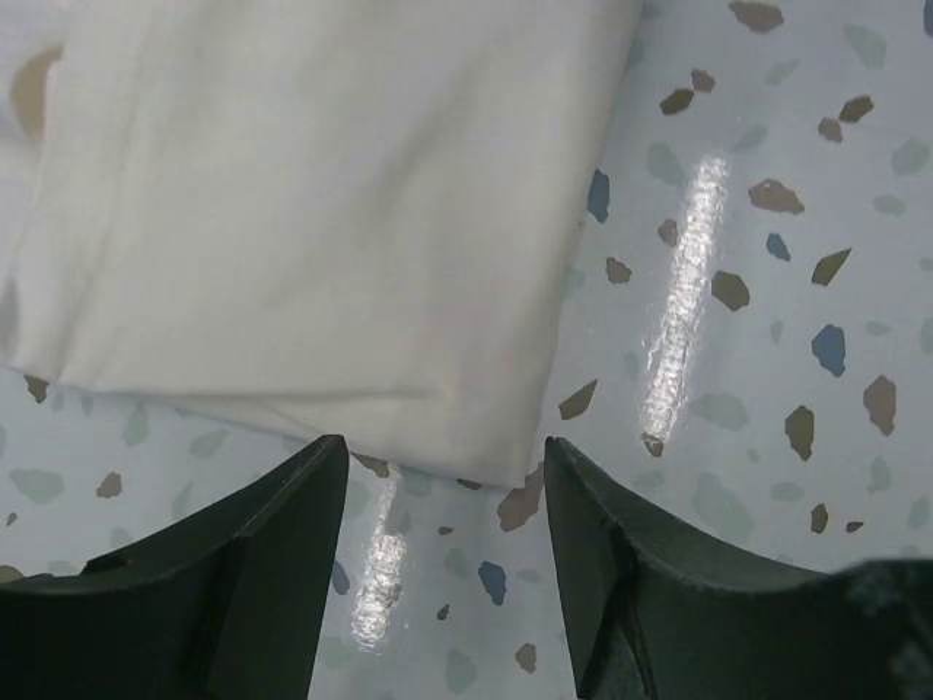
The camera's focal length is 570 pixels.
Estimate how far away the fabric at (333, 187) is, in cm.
22.9
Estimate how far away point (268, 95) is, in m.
0.224
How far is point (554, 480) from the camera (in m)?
0.134
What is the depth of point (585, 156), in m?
0.216
